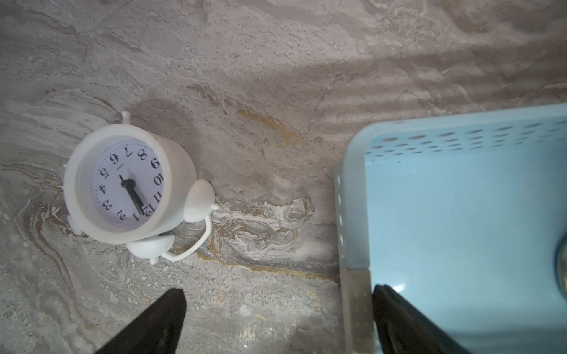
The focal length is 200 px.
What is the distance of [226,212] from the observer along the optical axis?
0.604 ft

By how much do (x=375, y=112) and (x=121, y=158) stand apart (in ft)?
0.725

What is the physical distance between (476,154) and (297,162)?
154mm

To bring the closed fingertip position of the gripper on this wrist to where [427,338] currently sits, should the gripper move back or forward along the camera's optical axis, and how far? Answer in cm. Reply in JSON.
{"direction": "back", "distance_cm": 3.1}

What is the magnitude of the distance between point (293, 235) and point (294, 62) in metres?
0.150

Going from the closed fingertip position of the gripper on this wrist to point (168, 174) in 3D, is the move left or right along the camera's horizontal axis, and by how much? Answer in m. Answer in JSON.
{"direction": "left", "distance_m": 0.081}

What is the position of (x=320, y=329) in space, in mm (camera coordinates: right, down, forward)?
(38, 123, 176)

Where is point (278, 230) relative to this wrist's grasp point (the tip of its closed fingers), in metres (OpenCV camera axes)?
(-0.001, -0.008, 0.086)

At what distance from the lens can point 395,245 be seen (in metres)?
0.172

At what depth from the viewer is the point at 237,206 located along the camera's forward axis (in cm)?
18.4

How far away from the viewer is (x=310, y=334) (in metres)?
0.176

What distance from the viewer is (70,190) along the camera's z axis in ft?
0.495

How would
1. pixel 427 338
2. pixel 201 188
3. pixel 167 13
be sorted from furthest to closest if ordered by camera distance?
1. pixel 167 13
2. pixel 201 188
3. pixel 427 338

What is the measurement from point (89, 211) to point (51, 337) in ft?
0.463

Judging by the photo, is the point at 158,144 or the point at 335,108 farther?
the point at 335,108

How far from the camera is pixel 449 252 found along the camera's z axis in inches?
6.67

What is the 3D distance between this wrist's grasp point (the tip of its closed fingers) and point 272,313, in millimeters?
103

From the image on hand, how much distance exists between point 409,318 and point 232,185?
151 mm

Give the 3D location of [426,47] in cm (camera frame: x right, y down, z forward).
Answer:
(13.4, -11.3, 18.0)

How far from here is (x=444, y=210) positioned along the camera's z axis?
17.1 cm

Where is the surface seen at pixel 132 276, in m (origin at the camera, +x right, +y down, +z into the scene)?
(-0.137, 0.084, 0.186)

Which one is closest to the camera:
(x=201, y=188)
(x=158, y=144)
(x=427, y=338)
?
(x=427, y=338)

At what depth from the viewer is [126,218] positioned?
0.160 m

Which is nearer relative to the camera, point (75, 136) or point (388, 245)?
point (388, 245)

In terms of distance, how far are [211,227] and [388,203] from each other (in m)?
0.159

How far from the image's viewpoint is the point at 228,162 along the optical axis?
0.610 feet

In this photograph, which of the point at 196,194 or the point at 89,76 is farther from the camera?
the point at 89,76
